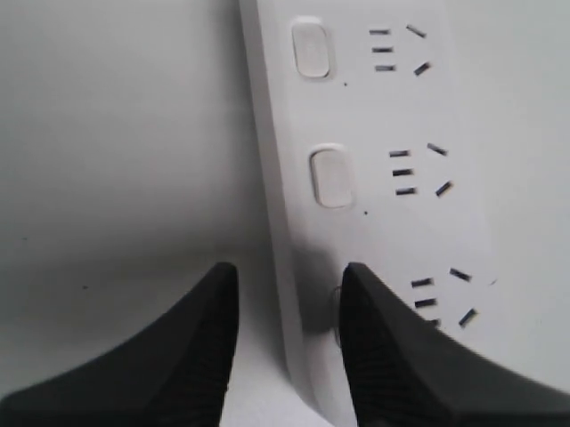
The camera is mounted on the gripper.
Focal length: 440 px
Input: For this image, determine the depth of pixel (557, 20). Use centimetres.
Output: 21.6 cm
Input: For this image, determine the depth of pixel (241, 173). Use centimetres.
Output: 15.9 cm
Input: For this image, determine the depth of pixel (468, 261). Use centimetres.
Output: 14.3 cm
